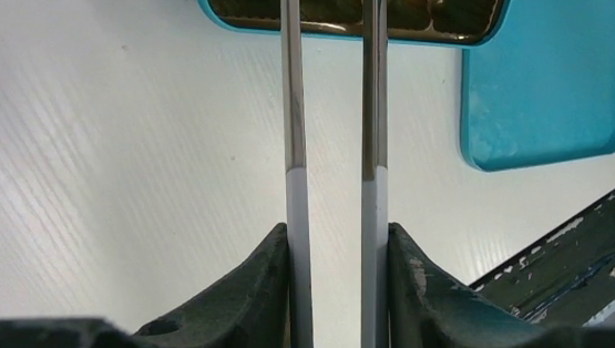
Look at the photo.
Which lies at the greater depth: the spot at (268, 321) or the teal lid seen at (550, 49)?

The teal lid seen at (550, 49)

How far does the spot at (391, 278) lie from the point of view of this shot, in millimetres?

Approximately 109 millimetres

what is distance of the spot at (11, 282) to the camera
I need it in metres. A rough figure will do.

Approximately 0.27 metres

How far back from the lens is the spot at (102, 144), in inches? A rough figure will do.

Approximately 11 inches

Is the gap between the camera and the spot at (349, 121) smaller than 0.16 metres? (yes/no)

No

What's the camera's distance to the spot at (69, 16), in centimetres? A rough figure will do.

Approximately 26 centimetres

